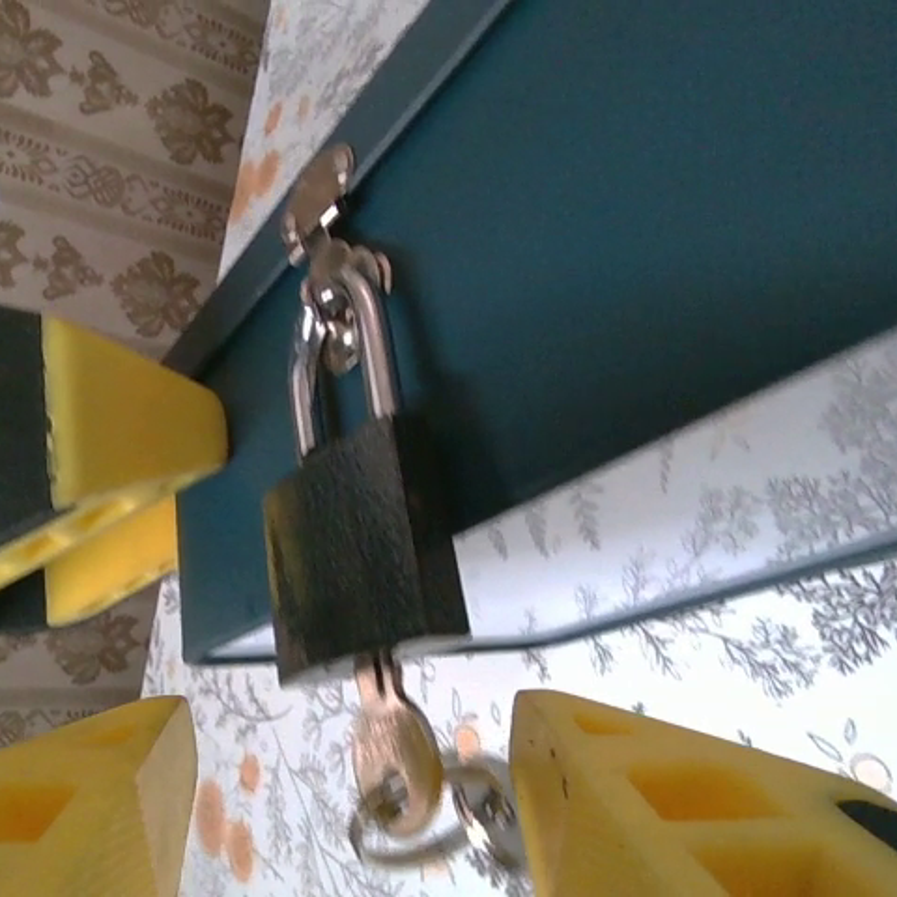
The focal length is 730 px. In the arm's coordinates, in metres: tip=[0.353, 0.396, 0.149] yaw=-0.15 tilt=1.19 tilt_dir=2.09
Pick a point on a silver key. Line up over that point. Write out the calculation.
Silver key: pixel (393, 748)
Spot straight below the gripper: (850, 719)
Error right in the picture: about 0.006 m, ignoring height (the point only appears left of the landing spot because of the viewpoint)
Error up in the picture: about -0.003 m
Picture right, in the arm's axes = (cos(yaw), sin(yaw)) = (cos(-0.15), sin(-0.15)) = (0.989, -0.149)
Picture up, in the arm's axes = (-sin(yaw), cos(yaw)) = (0.149, 0.989)
Move = error right * picture right + error up * picture up = 0.006 * (0.989, -0.149) + (-0.003) * (0.149, 0.989) = (0.005, -0.004) m
Goal = tip + move = (0.353, 0.396) + (0.005, -0.004) = (0.358, 0.392) m
Distance to move = sqrt(0.005^2 + (-0.004)^2) = 0.006 m
Already lined up (within 0.02 m)? 0.006 < 0.02, so yes
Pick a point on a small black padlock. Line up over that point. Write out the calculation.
Small black padlock: pixel (363, 542)
Spot straight below the gripper: (850, 719)
Error right in the picture: about 0.009 m, ignoring height (the point only appears left of the landing spot because of the viewpoint)
Error up in the picture: about 0.022 m
Picture right, in the arm's axes = (cos(yaw), sin(yaw)) = (cos(-0.15), sin(-0.15)) = (0.989, -0.149)
Picture up, in the arm's axes = (-sin(yaw), cos(yaw)) = (0.149, 0.989)
Move = error right * picture right + error up * picture up = 0.009 * (0.989, -0.149) + 0.022 * (0.149, 0.989) = (0.012, 0.020) m
Goal = tip + move = (0.353, 0.396) + (0.012, 0.020) = (0.365, 0.416) m
Distance to move = sqrt(0.012^2 + 0.020^2) = 0.023 m
Already lined up (within 0.02 m)? 0.023 >= 0.02, so no
